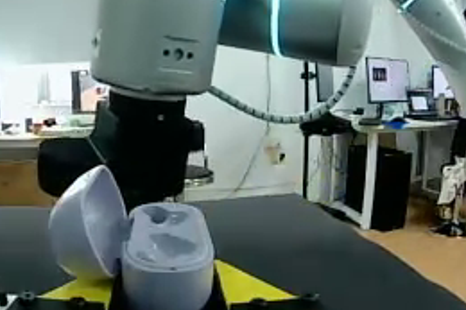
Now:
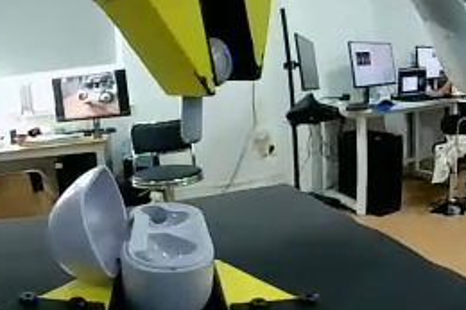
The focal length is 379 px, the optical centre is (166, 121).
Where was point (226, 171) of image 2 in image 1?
[235, 175]
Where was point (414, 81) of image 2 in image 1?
[424, 102]
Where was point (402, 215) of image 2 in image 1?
[405, 233]
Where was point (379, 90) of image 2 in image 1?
[392, 107]
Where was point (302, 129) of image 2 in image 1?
[313, 140]
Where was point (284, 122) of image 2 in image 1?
[296, 131]
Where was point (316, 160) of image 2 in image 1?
[325, 171]
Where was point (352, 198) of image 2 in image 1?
[357, 211]
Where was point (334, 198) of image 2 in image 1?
[339, 210]
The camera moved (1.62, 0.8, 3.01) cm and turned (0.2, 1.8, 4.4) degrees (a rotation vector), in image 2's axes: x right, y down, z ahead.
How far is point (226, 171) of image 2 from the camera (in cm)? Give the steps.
Match in image 1: (235, 175)
Lens distortion: small
With the camera's turn undone = (235, 175) rotated by (-0.2, -1.8, -4.4) degrees = (227, 171)
Shift in x = 227 - 226 = 1 px, too small to triangulate
Depth by eye: about 302.5 cm
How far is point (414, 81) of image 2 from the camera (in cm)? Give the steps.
Match in image 1: (424, 102)
Lens distortion: too large to triangulate
Depth by eye: about 246.8 cm
